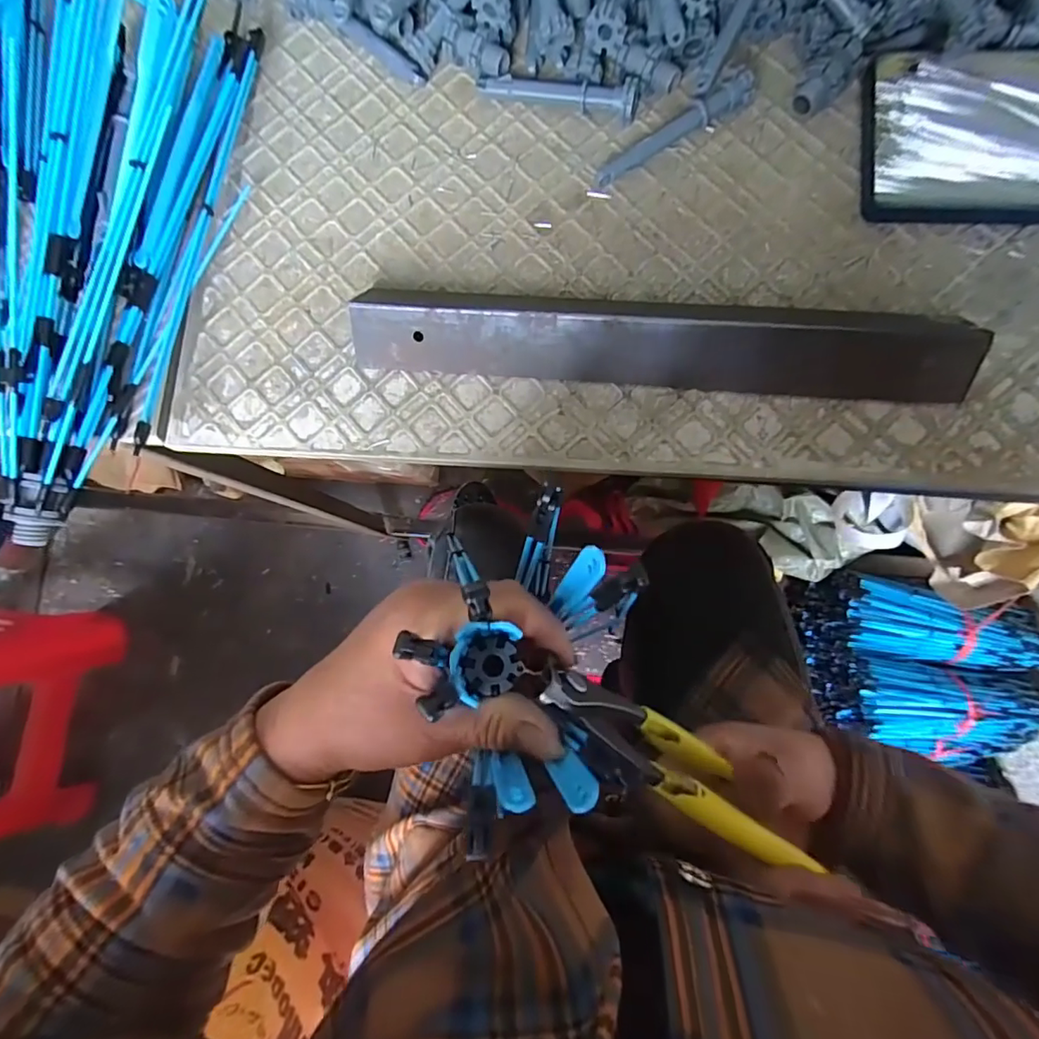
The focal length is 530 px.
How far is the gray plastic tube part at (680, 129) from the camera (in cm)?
29.6
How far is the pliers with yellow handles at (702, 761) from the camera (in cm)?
22.8
